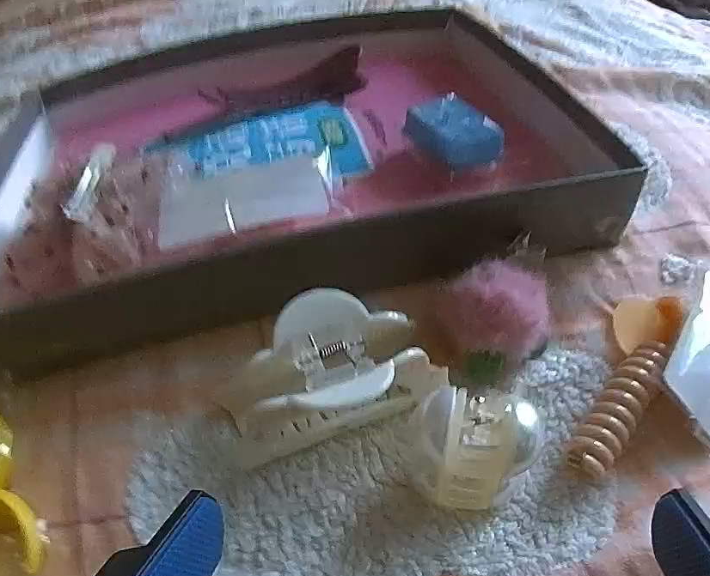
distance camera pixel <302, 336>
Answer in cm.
Around 15.6 cm.

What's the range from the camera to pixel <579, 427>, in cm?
Around 15.9 cm.

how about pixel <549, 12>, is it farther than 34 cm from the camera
Yep.

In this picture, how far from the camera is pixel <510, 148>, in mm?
Around 265 mm.

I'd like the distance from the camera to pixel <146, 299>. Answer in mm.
Around 171 mm.

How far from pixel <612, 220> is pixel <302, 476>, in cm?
Around 16.3 cm.

